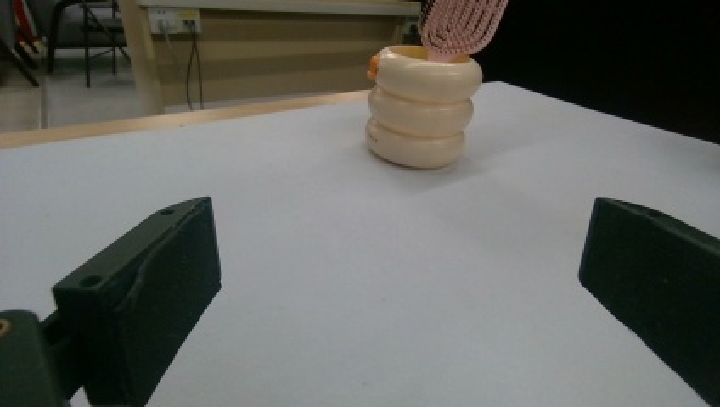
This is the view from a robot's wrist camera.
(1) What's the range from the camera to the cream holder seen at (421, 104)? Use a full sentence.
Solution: Relative to the camera, the cream holder seen at (421, 104) sits at a depth of 32.6 cm.
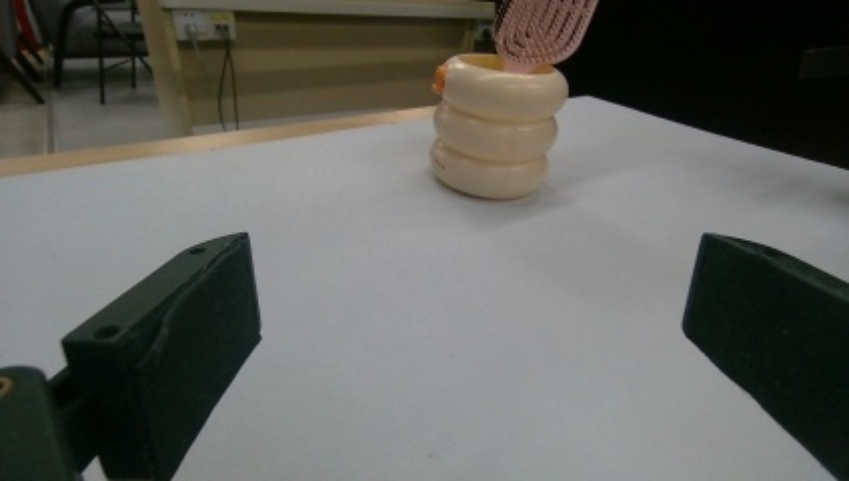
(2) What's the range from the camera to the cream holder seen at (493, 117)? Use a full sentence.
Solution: Relative to the camera, the cream holder seen at (493, 117) sits at a depth of 32.1 cm.
